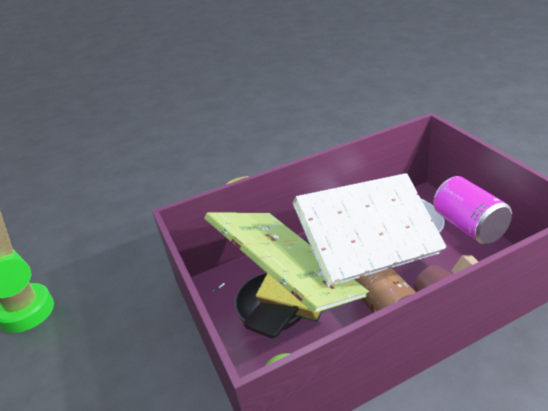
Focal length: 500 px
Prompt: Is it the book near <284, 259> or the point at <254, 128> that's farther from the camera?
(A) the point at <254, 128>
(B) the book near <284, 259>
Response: (A) the point at <254, 128>

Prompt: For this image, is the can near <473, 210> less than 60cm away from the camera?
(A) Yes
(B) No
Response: (B) No

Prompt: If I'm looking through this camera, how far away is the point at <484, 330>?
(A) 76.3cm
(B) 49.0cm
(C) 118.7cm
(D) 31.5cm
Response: (A) 76.3cm

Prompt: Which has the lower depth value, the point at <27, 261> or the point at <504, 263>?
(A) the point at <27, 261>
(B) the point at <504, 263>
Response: (B) the point at <504, 263>

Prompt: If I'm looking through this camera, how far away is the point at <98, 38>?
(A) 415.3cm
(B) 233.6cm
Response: (B) 233.6cm

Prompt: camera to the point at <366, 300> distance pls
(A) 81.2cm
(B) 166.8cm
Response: (A) 81.2cm

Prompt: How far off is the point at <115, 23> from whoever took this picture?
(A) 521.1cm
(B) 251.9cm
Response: (B) 251.9cm

